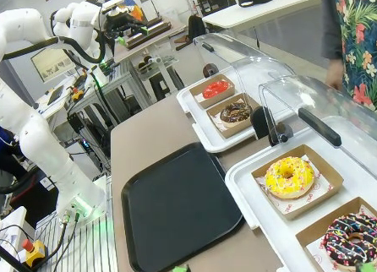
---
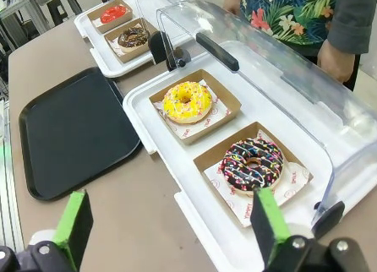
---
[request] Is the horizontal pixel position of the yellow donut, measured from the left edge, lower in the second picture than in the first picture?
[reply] yes
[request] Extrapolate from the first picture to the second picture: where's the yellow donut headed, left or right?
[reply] left
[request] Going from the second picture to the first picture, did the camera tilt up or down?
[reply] up
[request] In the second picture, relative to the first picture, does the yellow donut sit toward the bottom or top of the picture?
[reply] top
